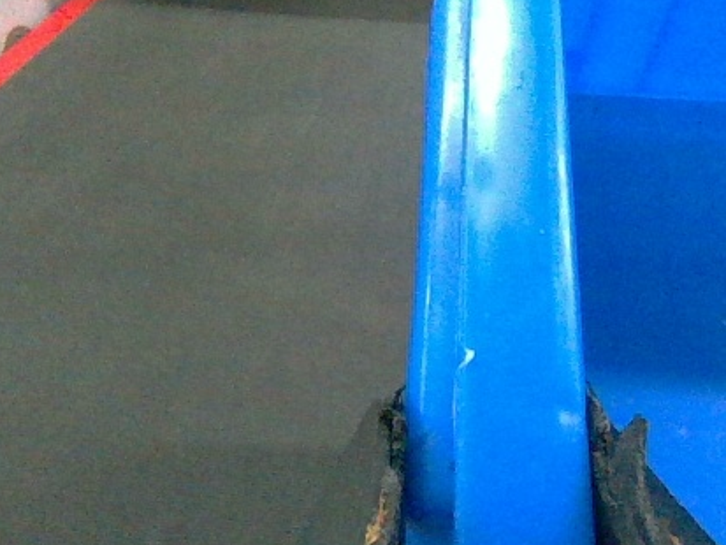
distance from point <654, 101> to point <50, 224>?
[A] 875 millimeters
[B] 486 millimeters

B

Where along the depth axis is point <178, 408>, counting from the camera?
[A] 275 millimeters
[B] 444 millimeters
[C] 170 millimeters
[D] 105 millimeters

B

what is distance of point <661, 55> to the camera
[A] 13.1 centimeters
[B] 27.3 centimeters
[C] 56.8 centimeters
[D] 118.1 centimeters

B

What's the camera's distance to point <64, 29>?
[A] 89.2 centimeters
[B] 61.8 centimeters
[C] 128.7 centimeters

A

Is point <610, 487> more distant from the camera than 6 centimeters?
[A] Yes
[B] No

A

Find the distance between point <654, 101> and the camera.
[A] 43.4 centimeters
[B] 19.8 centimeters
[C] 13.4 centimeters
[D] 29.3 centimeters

D

